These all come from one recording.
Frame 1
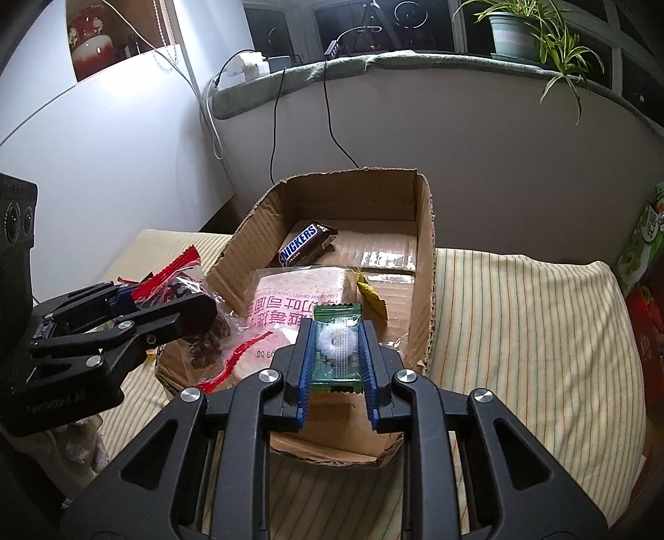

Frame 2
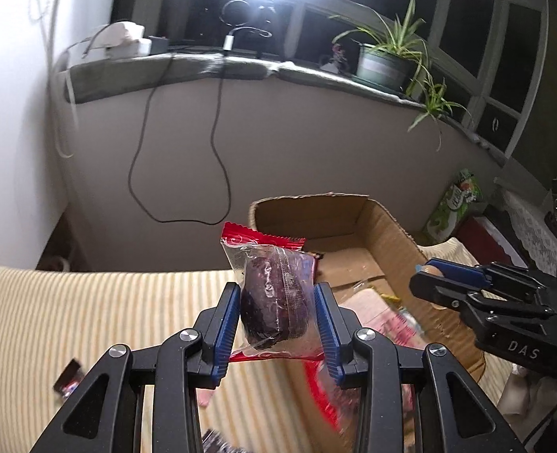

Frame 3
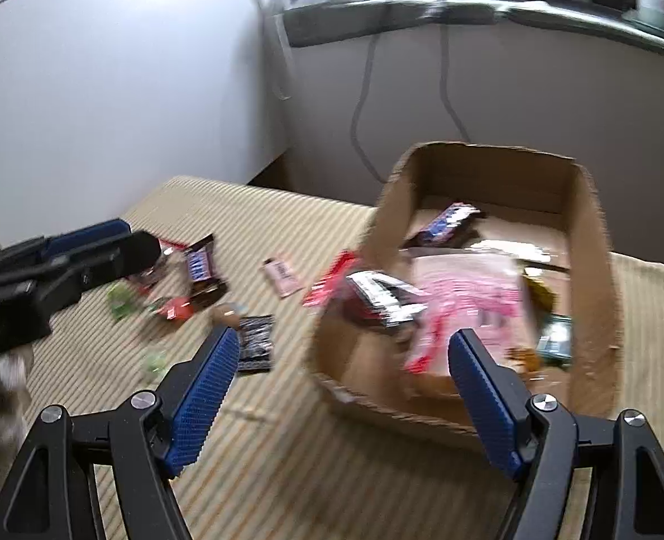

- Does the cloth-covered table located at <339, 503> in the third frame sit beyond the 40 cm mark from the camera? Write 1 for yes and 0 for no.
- 0
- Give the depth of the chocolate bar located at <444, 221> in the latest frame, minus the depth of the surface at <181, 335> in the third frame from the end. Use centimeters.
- 18.6 cm.
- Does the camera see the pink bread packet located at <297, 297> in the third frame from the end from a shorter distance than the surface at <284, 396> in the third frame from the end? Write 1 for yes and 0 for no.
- 0
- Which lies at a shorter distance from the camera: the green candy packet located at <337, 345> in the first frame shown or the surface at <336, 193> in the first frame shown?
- The green candy packet located at <337, 345> in the first frame shown.
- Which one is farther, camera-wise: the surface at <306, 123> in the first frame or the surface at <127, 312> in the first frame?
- The surface at <306, 123> in the first frame.
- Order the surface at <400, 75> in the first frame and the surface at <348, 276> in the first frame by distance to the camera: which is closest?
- The surface at <348, 276> in the first frame.
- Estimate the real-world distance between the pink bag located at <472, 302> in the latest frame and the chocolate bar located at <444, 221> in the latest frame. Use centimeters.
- Approx. 11.1 cm.
